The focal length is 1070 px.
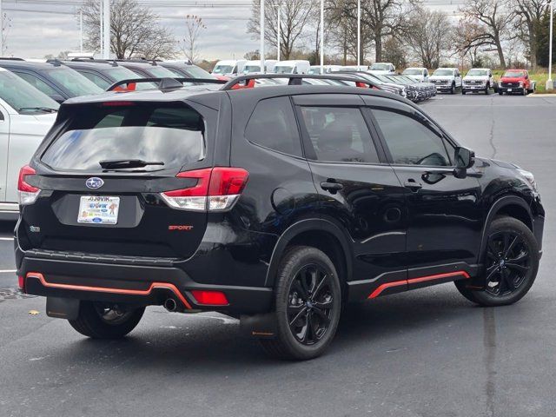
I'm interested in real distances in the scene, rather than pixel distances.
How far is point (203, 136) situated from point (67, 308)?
1.41 m

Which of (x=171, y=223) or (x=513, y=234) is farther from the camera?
(x=513, y=234)

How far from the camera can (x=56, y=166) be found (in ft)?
21.1

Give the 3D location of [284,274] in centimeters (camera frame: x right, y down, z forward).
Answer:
(4, 38, 618)

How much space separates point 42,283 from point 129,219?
28.3 inches

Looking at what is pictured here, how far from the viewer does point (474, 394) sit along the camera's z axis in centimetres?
565

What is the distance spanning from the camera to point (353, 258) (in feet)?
22.2

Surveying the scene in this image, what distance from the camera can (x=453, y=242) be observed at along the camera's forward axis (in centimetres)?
760

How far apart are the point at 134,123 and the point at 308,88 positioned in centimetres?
124

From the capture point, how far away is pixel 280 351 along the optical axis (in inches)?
248

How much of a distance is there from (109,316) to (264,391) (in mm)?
1746

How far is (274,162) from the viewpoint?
6250 millimetres

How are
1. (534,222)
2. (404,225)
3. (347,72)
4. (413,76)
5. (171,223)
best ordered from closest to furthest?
(171,223) < (404,225) < (534,222) < (347,72) < (413,76)

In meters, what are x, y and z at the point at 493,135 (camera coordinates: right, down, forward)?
(6.07, -2.07, 30.14)

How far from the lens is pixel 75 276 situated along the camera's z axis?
616cm

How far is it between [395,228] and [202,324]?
1.59 meters

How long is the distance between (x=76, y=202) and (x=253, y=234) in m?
1.07

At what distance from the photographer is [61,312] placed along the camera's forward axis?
652cm

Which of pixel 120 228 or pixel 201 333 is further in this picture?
pixel 201 333

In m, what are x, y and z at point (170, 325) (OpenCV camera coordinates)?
(-0.76, 0.83, 7.61)

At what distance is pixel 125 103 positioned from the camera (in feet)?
20.7

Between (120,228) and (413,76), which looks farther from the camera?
(413,76)

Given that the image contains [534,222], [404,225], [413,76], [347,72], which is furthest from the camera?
[413,76]
